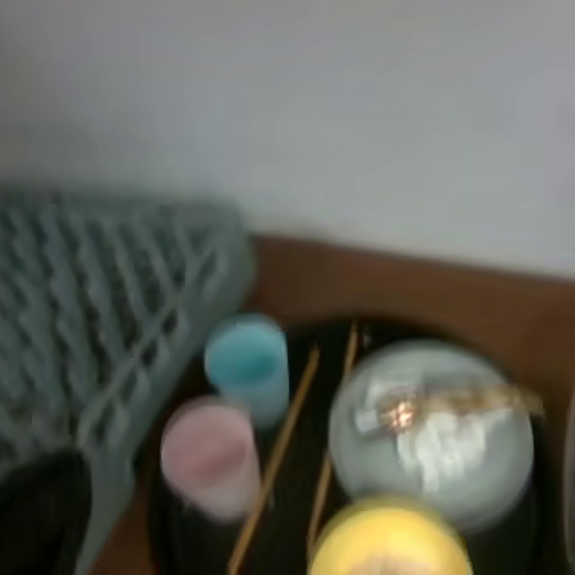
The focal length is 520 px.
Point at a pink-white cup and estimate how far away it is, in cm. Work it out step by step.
Pixel: (208, 449)
Edges: (198, 400), (219, 521)
Size in pixels = sqrt((219 - 198)^2 + (521 - 400)^2) = 123 px
Physical size ≈ 11.0 cm
Depth = focal length * physical size / size in pixels = 520 * 11.0 / 123 = 46.5 cm
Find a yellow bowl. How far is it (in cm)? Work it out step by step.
Pixel: (387, 535)
Edges: (323, 536), (457, 536)
Size in pixels = 457 - 323 = 134 px
Physical size ≈ 10.2 cm
Depth = focal length * physical size / size in pixels = 520 * 10.2 / 134 = 39.6 cm
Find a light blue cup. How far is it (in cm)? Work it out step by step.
Pixel: (245, 353)
Edges: (205, 371), (288, 371)
Size in pixels = 288 - 205 = 83 px
Physical size ≈ 7.7 cm
Depth = focal length * physical size / size in pixels = 520 * 7.7 / 83 = 48.2 cm
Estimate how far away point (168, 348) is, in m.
0.528
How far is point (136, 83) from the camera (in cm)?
65.3
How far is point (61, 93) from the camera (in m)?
0.706
